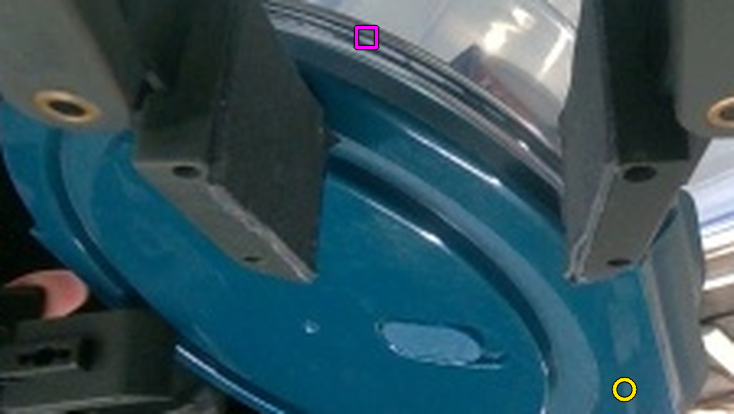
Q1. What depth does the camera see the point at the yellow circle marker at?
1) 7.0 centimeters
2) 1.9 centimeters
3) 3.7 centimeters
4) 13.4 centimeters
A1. 4) 13.4 centimeters

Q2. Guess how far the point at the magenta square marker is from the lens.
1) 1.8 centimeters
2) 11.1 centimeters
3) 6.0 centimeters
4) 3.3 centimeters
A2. 2) 11.1 centimeters

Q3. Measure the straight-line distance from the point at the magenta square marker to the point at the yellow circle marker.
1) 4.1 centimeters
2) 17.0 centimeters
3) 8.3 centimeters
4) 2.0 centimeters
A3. 3) 8.3 centimeters

